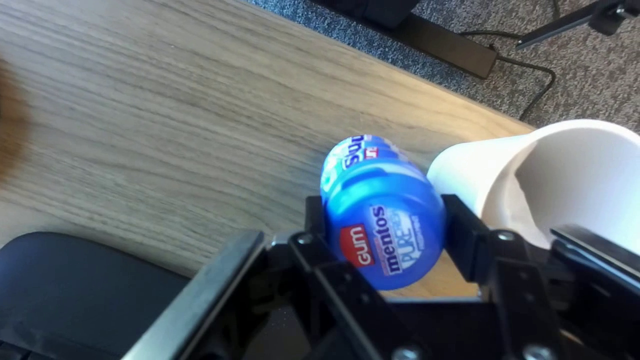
Along the camera's viewing axis, the bottle near (x=385, y=245) is 15 centimetres out.
Relative to the camera, the spot at (x=176, y=344) sits at a depth of 8 centimetres.
The spot at (x=257, y=311) lies at roughly 12 centimetres from the camera.
The distance separating the bottle near (x=385, y=245) and the spot at (x=30, y=88) is roughly 26 centimetres.
The spot at (x=267, y=137) is at a depth of 26 centimetres.
